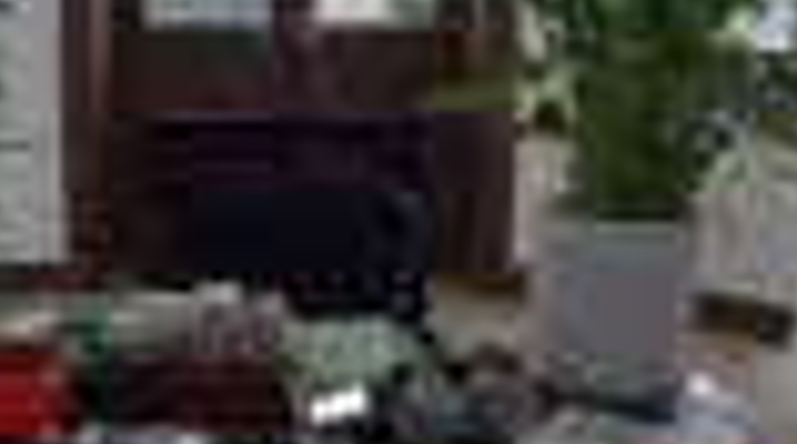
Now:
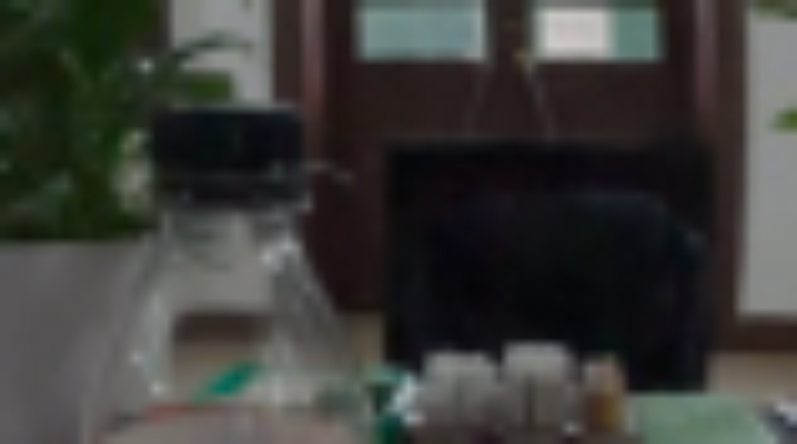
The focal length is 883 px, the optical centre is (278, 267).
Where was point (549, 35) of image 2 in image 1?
[328, 3]
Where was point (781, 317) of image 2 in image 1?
hidden
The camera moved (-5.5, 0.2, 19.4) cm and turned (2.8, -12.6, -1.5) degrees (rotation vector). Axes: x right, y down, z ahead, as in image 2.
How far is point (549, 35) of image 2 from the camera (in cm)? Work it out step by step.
Same point in image 1: (328, 3)
Lens distortion: too large to triangulate
Estimated depth ~ 337.5 cm
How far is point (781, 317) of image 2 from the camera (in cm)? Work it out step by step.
Same point in image 1: hidden, so can't triangulate
Estimated depth ~ 300.8 cm
